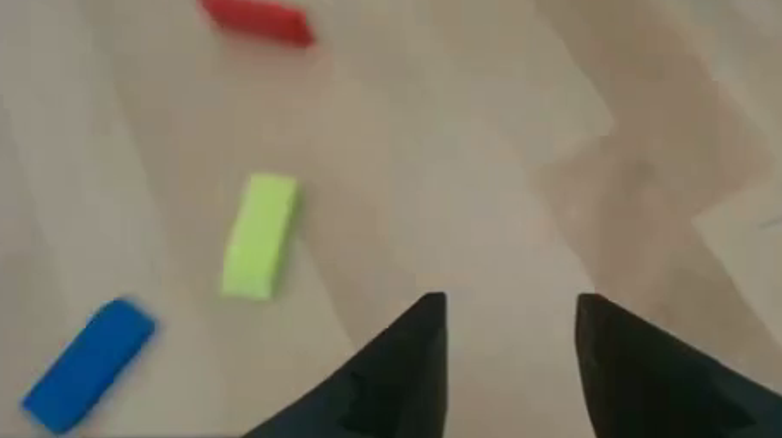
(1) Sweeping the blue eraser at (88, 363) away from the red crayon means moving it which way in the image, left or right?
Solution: Left
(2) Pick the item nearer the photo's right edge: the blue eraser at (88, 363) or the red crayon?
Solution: The red crayon
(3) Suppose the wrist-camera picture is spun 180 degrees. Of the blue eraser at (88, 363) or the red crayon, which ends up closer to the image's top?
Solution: The blue eraser
